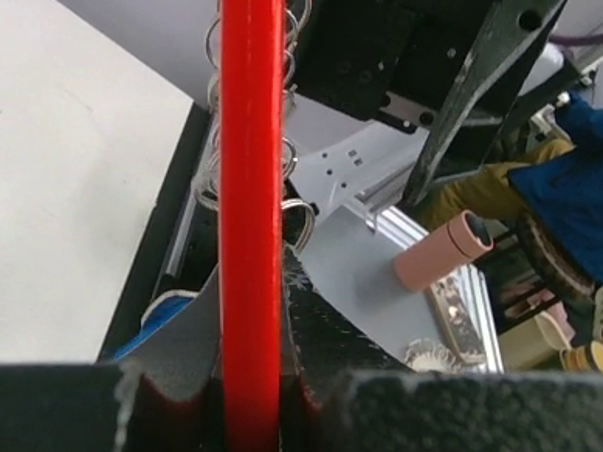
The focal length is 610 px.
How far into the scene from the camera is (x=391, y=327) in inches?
33.04

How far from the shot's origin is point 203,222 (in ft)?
2.22

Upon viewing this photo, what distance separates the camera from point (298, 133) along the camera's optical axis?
0.90m

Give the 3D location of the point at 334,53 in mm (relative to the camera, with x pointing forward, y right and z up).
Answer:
(260, 14, 75)

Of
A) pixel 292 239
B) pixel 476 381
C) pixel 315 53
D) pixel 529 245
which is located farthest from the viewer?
pixel 529 245

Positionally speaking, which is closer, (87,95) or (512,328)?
(87,95)

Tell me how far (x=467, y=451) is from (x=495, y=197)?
216.9 cm

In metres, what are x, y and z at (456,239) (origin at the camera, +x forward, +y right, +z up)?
(0.860, 0.214, -0.017)

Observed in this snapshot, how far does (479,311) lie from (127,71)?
2.258 feet

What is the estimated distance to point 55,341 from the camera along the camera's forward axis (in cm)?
49.5

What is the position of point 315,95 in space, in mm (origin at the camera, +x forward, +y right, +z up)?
(266, 6, 58)

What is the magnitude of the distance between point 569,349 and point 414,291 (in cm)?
194.8

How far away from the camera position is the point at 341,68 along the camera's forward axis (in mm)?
261

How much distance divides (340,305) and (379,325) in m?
0.07

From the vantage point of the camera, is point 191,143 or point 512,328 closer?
point 191,143

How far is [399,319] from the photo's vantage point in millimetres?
864

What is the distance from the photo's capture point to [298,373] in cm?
7.4

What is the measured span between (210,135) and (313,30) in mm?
544

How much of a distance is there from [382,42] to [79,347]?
381mm

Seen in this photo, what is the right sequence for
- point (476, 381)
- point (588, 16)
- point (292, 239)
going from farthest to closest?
point (588, 16) → point (292, 239) → point (476, 381)

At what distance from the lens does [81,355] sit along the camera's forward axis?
505 mm

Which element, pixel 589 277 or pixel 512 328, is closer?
pixel 589 277

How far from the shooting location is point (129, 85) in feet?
2.38
